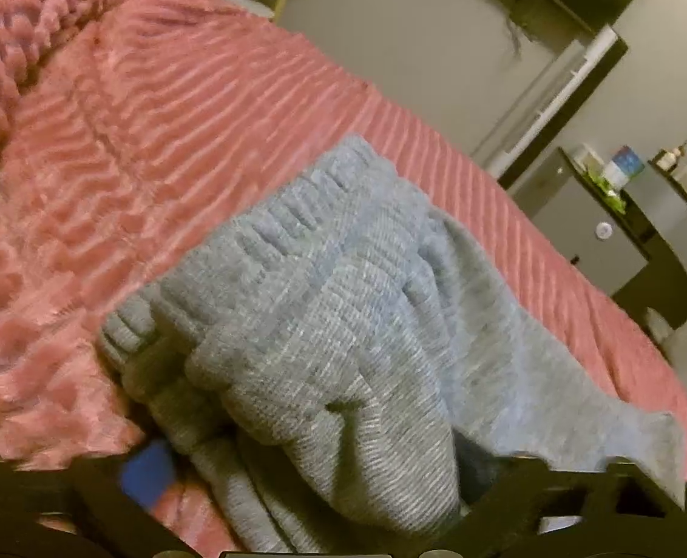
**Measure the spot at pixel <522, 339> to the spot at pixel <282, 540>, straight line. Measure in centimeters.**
The distance from the spot at pixel <522, 339> to the spot at pixel <282, 540> is 15 cm.

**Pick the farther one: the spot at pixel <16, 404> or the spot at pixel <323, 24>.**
As for the spot at pixel <16, 404> and the spot at pixel <323, 24>, the farther away is the spot at pixel <323, 24>.

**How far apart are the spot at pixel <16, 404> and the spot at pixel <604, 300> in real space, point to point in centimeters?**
The segment joining the spot at pixel <16, 404> and the spot at pixel <604, 300> has a length of 60 cm.

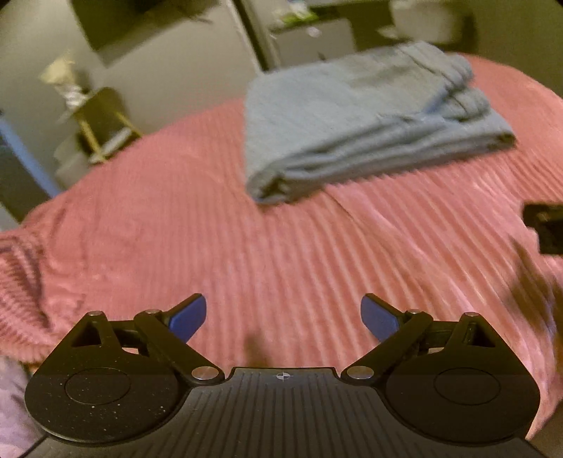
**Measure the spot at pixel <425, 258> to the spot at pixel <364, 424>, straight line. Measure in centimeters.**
The distance from the spot at pixel <425, 258> to the spot at pixel <364, 424> is 17 cm.

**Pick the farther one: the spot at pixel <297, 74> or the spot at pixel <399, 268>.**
As for the spot at pixel <297, 74> and the spot at pixel <399, 268>, the farther away is the spot at pixel <297, 74>.

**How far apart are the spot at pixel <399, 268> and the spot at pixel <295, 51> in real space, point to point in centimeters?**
The segment joining the spot at pixel <399, 268> and the spot at pixel <295, 51> has a length of 134 cm.

